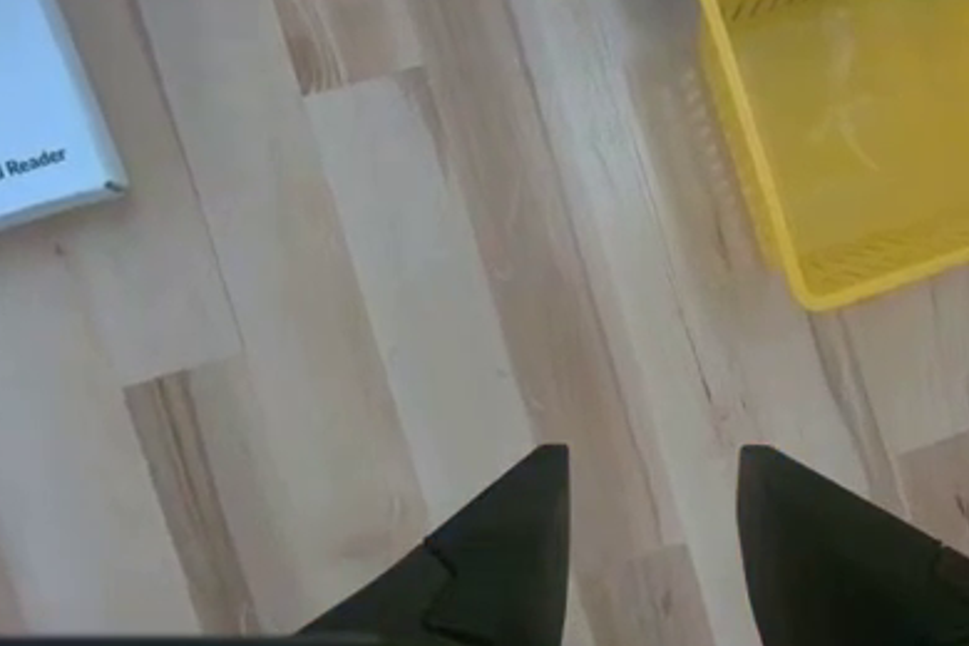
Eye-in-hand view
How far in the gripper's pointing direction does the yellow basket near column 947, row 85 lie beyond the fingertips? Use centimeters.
The approach-axis offset between the TCP and the yellow basket near column 947, row 85 is 22.7 cm.
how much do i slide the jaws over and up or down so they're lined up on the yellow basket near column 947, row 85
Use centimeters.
In the plane perpendicular to the gripper's axis, the tool must move to align with the yellow basket near column 947, row 85 by 13.0 cm to the right and 3.8 cm up.
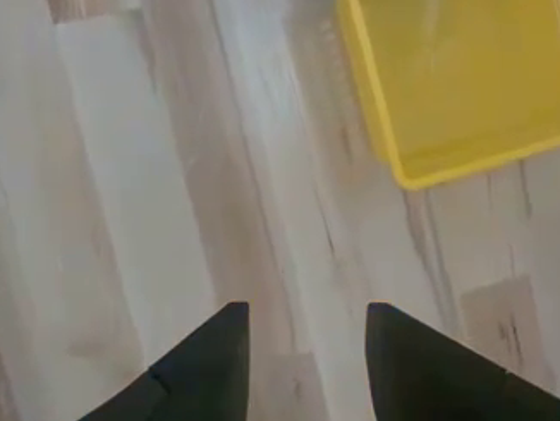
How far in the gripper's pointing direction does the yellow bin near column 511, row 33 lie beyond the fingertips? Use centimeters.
The approach-axis offset between the TCP and the yellow bin is 22.8 cm.
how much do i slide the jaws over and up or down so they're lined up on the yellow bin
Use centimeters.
In the plane perpendicular to the gripper's axis, the tool must move to align with the yellow bin by 12.9 cm to the right and 4.9 cm up.
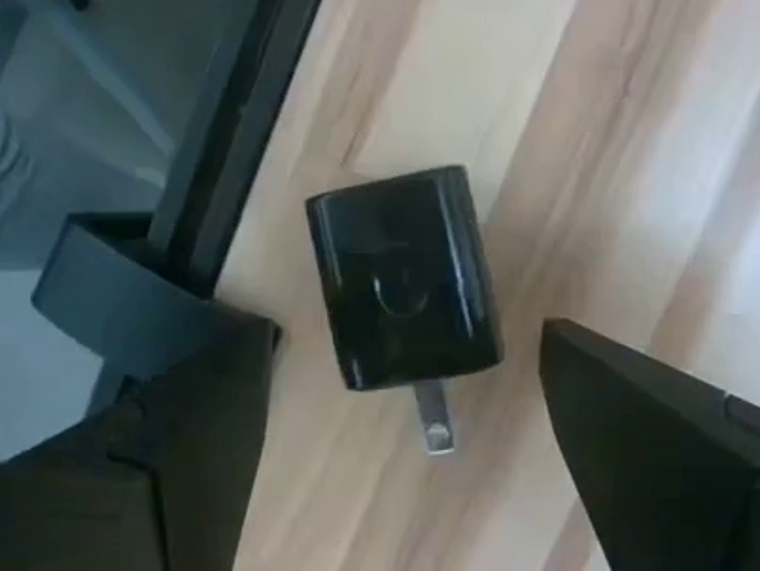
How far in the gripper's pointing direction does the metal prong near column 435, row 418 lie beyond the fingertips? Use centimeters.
The approach-axis offset between the TCP and the metal prong near column 435, row 418 is 1.0 cm.
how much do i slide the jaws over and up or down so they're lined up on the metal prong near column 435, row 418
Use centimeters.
In the plane perpendicular to the gripper's axis, the tool must move to align with the metal prong near column 435, row 418 by 0.7 cm to the right and 2.4 cm down.
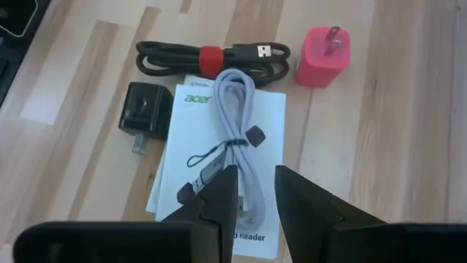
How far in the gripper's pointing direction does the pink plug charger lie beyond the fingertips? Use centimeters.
The approach-axis offset between the TCP and the pink plug charger is 9.4 cm.
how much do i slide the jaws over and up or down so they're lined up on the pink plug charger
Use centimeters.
In the plane perpendicular to the gripper's axis, the tool must move to align with the pink plug charger by 5.7 cm to the right and 4.8 cm up.
